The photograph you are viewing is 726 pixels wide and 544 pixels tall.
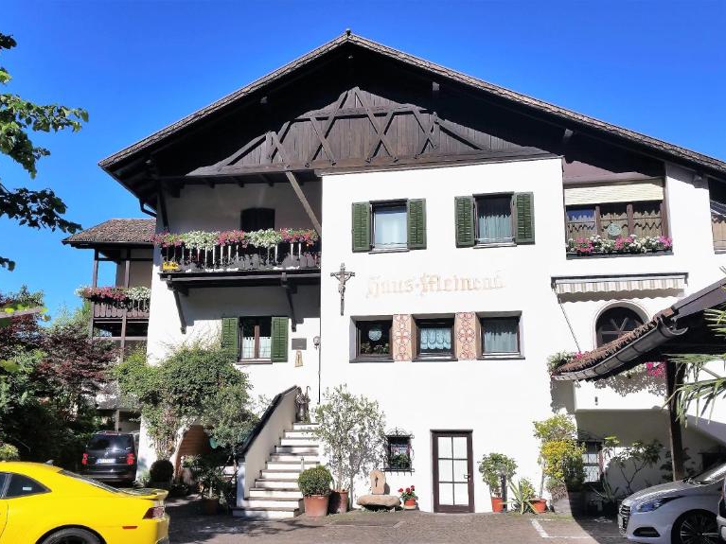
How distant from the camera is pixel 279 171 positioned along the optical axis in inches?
810

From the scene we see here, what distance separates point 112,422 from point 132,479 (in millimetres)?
6260

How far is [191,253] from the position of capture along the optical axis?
847 inches

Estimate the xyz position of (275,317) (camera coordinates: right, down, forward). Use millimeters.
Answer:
(-2471, 1286, 21441)

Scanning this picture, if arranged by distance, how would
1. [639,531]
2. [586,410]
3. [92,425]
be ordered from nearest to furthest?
[639,531]
[586,410]
[92,425]

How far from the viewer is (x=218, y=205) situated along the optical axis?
22497mm

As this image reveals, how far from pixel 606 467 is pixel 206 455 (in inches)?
383

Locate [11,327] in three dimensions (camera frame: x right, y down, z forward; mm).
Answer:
(-8113, 1289, 17404)

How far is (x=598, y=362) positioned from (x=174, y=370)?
12.1 metres

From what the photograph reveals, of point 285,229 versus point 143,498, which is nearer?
point 143,498

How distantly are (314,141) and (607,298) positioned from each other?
8729mm

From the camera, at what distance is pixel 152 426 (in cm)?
2046

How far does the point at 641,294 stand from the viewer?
59.7 ft

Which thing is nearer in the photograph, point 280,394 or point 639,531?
point 639,531

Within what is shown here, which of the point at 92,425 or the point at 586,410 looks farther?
the point at 92,425

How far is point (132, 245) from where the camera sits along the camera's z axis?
27946 millimetres

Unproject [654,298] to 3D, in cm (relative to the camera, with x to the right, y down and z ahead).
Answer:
(695, 63, 1815)

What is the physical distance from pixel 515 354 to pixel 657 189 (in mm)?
5411

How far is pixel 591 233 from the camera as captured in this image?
1905cm

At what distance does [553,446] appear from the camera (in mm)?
17006

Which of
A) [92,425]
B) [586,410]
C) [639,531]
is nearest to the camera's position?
[639,531]

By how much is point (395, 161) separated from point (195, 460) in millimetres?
9501

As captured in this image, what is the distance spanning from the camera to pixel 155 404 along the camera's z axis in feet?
67.5
